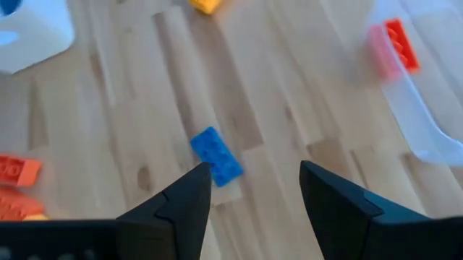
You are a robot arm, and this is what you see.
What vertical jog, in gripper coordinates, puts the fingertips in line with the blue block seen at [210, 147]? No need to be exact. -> Down by 6 cm
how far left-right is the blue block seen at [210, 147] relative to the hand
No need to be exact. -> Left by 4 cm
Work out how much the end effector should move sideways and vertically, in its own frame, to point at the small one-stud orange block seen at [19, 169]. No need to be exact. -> Left by 28 cm, down by 9 cm
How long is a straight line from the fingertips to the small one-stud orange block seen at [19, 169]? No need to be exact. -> 33 cm
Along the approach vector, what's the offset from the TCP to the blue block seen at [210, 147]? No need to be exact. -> 15 cm
